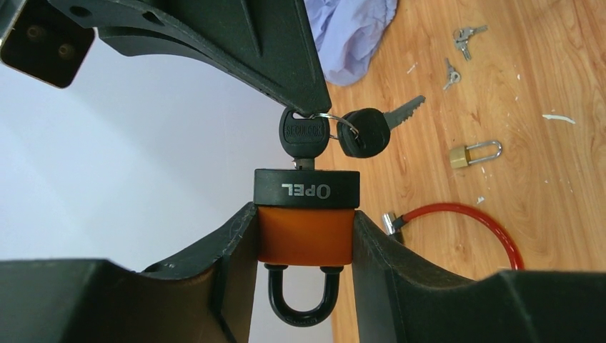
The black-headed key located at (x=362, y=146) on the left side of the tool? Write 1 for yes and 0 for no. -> 0
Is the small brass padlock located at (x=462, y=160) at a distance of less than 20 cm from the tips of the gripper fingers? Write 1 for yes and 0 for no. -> 0
